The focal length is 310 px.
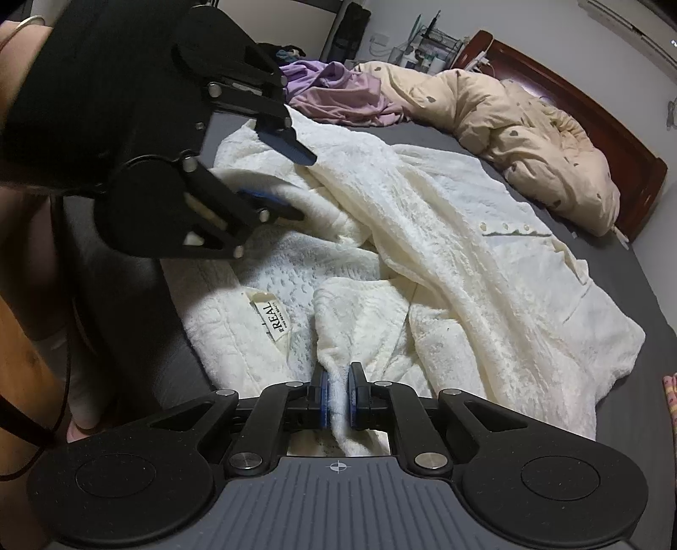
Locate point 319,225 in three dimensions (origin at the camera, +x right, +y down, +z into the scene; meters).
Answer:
(-0.013, -0.047, 0.224)

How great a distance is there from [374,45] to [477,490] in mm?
2712

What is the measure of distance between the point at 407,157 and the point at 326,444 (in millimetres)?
404

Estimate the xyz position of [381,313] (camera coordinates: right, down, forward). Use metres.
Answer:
(0.027, 0.014, 0.194)

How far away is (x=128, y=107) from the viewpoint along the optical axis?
9.0 cm

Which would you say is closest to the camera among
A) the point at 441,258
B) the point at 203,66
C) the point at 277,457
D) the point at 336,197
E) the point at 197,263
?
the point at 277,457

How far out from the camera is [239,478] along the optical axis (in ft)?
0.164

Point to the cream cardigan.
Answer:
[444, 262]

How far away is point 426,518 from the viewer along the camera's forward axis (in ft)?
0.128

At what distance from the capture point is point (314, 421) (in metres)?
0.097

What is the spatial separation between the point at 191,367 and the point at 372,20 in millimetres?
2761

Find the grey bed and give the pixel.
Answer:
[635,296]

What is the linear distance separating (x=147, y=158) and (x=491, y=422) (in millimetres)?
155

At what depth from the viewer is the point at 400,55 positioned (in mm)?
1721

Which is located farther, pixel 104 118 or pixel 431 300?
pixel 431 300

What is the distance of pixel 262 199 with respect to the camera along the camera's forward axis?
177 mm

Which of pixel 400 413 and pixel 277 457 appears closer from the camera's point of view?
pixel 277 457

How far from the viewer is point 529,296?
24.4 cm

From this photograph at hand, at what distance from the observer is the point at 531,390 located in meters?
0.146
